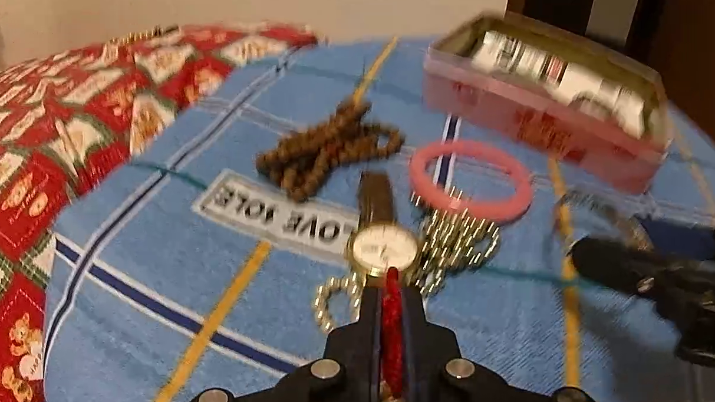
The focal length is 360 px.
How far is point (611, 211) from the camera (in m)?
0.209
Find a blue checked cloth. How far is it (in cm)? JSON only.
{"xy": [142, 264], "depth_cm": 14.2}
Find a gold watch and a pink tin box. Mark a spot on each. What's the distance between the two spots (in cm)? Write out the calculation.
Gold watch: at (381, 246), depth ≈ 16.6 cm
Pink tin box: at (506, 102), depth ≈ 24.3 cm
Offset across the image ≈ 12.7 cm
Depth offset = 24.3 − 16.6 = 7.7 cm
Straight-line distance = √(offset across the image² + depth offset²) = √(12.7² + 7.7²) = 14.9 cm
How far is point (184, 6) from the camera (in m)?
1.189
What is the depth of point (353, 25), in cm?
125.7
